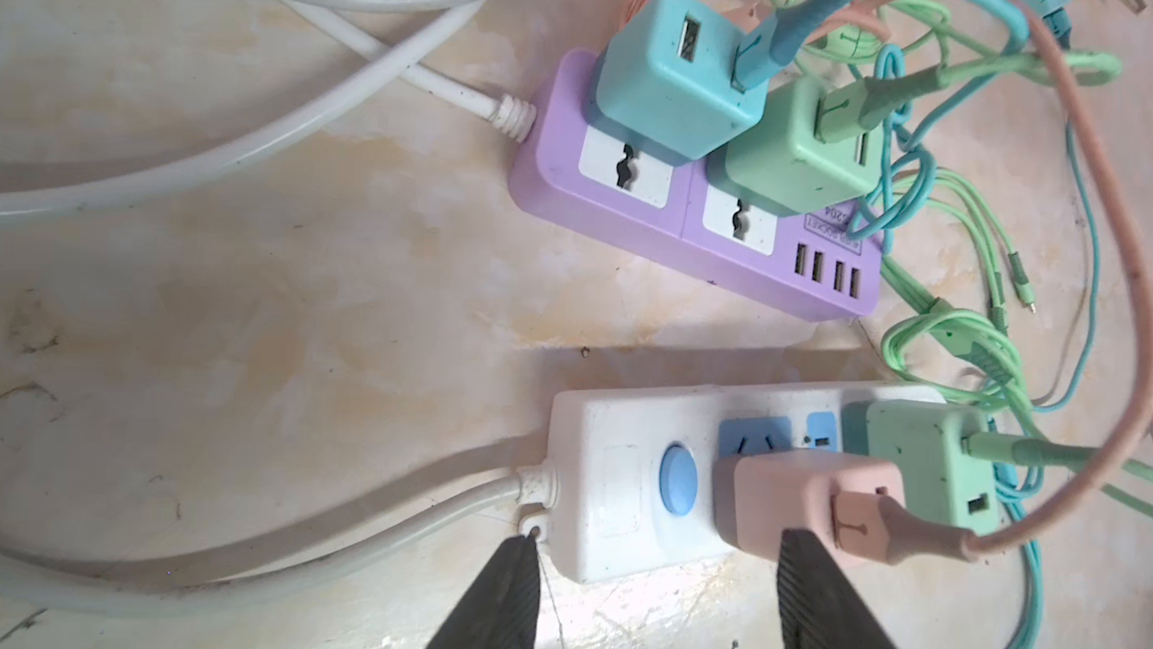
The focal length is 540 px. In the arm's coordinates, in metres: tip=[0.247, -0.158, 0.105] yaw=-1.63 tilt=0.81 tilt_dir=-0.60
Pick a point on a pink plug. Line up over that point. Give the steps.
Pink plug: pixel (793, 494)
Going straight down, the gripper lands at: (519, 488)
Error right in the picture ≈ 0.063 m
Error up in the picture ≈ 0.001 m
Picture right, in the arm's axes = (cos(yaw), sin(yaw)) = (cos(-1.63), sin(-1.63)) = (-0.059, -0.998)
Picture up, in the arm's axes = (-sin(yaw), cos(yaw)) = (0.998, -0.059)
Move = error right * picture right + error up * picture up = 0.063 * (-0.059, -0.998) + 0.001 * (0.998, -0.059) = (-0.003, -0.063) m
Target = tip + move = (0.247, -0.158) + (-0.003, -0.063) = (0.244, -0.221) m
Distance to move = sqrt((-0.003)^2 + (-0.063)^2) = 0.063 m
Lined up before moving (within 0.02 m)? 0.063 >= 0.02, so no
